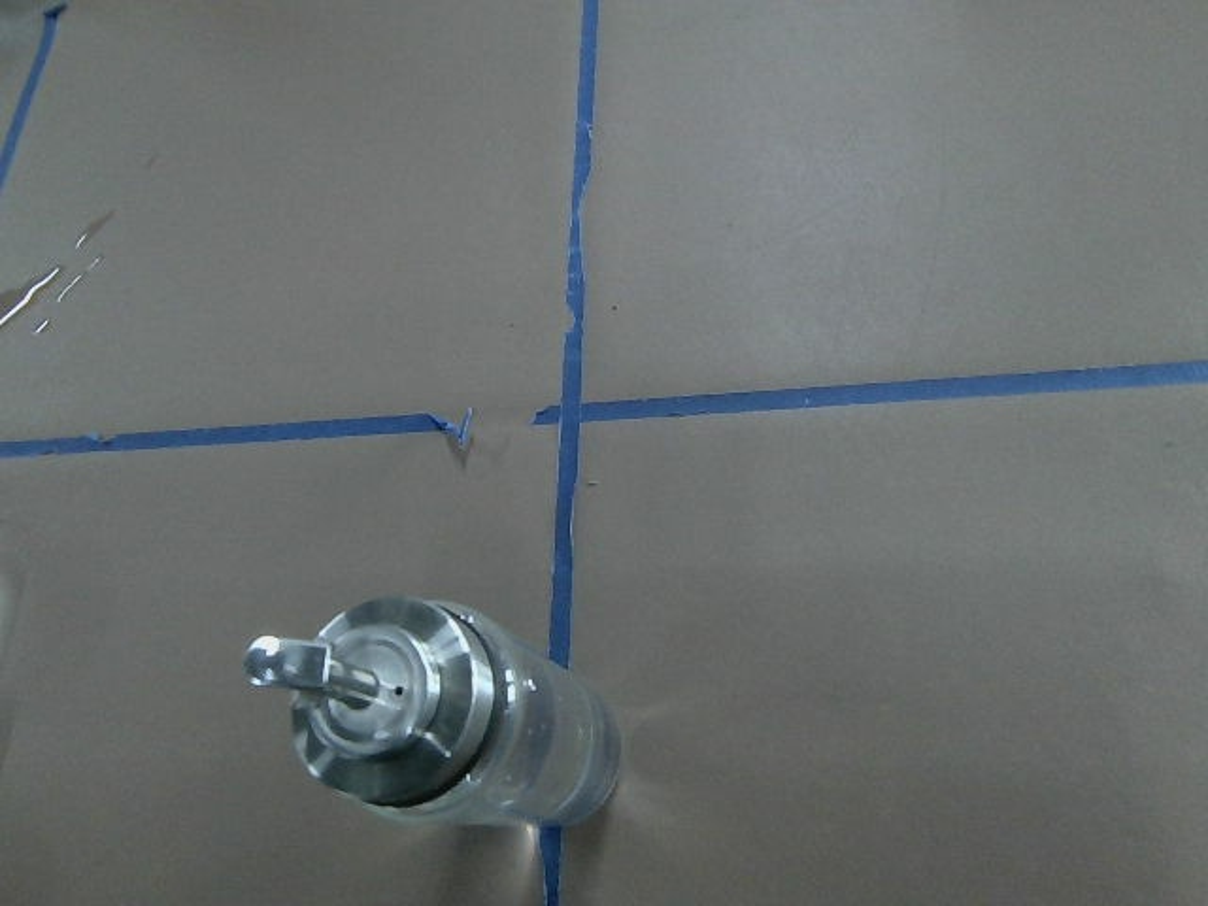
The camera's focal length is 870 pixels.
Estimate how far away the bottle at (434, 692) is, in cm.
22.5
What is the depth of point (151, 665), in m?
0.422
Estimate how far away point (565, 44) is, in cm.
52.2
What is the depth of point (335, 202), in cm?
51.0
